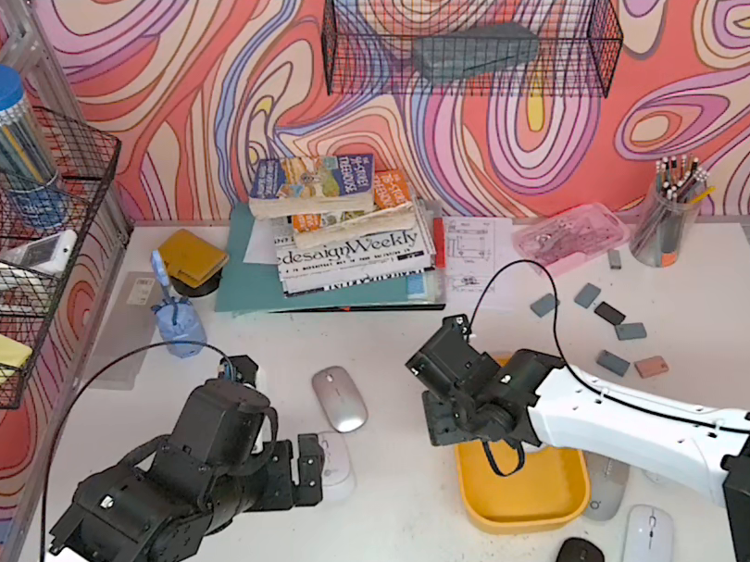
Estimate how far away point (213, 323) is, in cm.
108.5
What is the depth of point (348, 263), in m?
1.078
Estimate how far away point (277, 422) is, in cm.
57.4
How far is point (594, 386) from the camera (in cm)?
58.6
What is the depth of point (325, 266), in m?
1.070
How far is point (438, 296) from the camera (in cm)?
110.7
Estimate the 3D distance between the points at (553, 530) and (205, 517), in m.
0.518
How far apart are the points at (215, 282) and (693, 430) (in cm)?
80.0
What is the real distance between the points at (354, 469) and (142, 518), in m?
0.480
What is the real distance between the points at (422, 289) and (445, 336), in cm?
41.0
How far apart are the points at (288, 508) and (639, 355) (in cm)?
62.8
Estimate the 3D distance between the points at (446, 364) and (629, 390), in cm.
18.2
